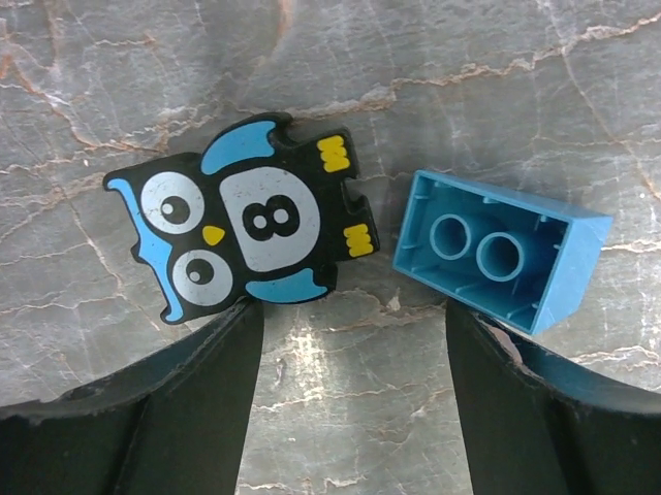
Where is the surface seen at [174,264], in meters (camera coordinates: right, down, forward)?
(-0.049, 0.005, 0.143)

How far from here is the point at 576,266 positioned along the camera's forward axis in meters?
0.123

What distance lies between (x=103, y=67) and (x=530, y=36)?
0.406 feet

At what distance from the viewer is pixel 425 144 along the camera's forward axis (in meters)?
0.135

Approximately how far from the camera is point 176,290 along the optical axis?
5.75 inches

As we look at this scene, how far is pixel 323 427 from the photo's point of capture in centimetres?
16.7

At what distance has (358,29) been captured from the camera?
0.415 feet

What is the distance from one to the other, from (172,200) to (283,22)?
0.061 m

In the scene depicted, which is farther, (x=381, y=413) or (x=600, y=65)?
(x=381, y=413)

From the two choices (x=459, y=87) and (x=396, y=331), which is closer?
(x=459, y=87)

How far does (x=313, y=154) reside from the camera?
12.9 centimetres

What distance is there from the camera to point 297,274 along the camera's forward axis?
0.140 m

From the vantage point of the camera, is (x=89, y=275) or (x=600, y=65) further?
(x=89, y=275)

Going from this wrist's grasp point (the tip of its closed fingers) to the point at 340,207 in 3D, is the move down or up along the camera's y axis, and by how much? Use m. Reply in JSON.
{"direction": "up", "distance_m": 0.031}

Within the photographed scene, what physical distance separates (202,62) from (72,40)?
0.122ft

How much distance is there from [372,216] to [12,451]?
0.351 feet

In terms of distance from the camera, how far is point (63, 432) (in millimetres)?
51

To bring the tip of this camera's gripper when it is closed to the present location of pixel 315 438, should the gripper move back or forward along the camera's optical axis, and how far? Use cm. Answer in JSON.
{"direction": "forward", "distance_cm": 2.0}

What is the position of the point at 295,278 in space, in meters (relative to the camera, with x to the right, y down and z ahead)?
(-0.011, 0.010, 0.140)

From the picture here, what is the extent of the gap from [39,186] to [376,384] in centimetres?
12.9

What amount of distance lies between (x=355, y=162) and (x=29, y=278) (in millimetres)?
116

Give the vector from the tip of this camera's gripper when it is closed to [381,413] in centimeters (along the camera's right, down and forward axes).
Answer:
(1.2, 4.2, 1.5)

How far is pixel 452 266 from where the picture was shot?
136 mm

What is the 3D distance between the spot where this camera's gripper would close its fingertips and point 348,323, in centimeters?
0.9

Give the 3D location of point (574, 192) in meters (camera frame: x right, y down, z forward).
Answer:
(0.077, -0.017, 0.136)
